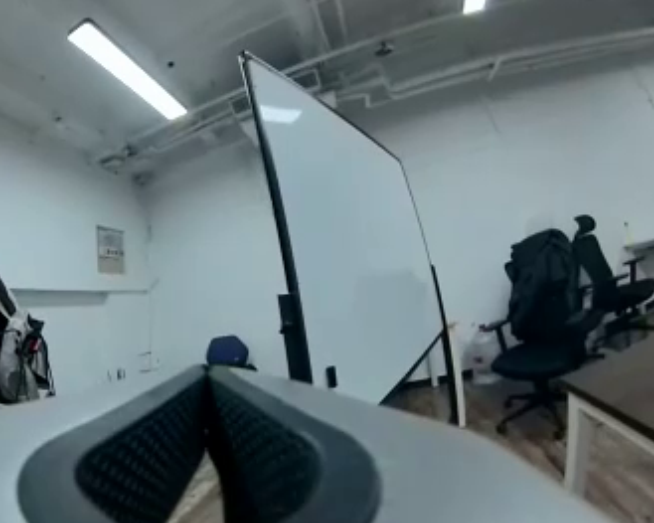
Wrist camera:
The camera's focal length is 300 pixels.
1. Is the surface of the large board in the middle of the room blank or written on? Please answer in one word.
Blank
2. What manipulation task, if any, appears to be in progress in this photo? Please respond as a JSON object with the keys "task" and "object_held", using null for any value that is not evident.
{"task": null, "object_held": null}
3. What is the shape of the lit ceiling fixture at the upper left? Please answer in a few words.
A long, narrow rectangle
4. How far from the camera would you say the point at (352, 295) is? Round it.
0.7 metres
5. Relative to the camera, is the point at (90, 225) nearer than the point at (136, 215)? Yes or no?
Yes
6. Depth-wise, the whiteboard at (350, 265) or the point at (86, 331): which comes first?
The whiteboard at (350, 265)
